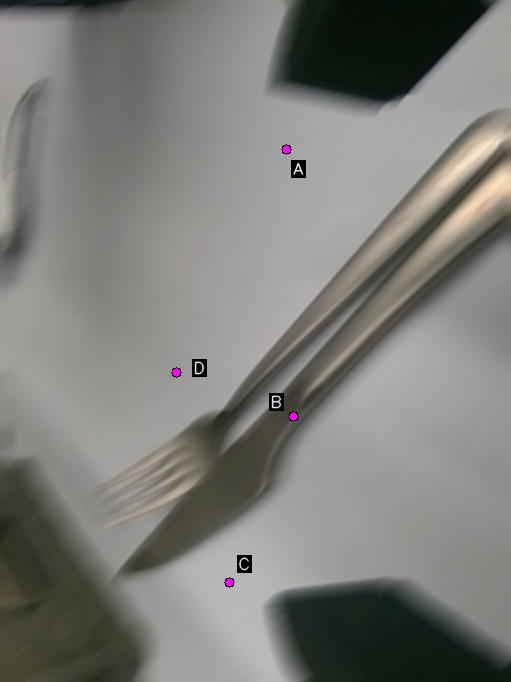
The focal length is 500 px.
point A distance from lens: 19.8 cm
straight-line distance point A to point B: 10.3 cm
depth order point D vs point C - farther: Point D
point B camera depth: 16.7 cm
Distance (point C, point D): 8.9 cm
